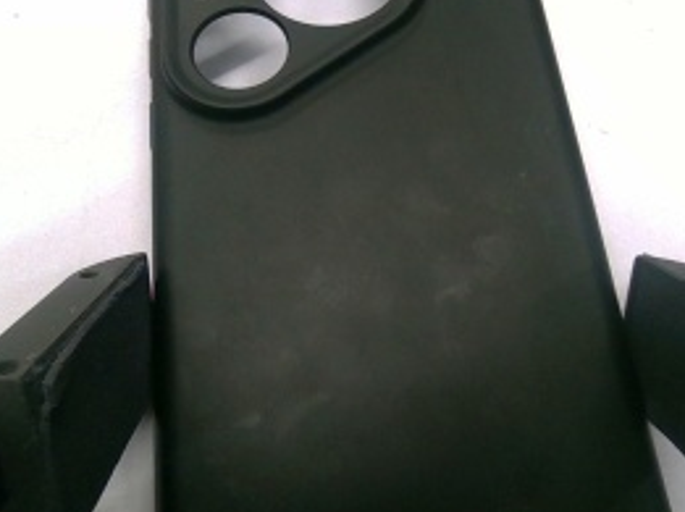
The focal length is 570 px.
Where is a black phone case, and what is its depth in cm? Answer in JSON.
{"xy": [408, 452], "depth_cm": 8.1}
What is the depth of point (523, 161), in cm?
9.1
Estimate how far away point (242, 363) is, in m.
0.084
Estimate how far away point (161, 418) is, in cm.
8.4
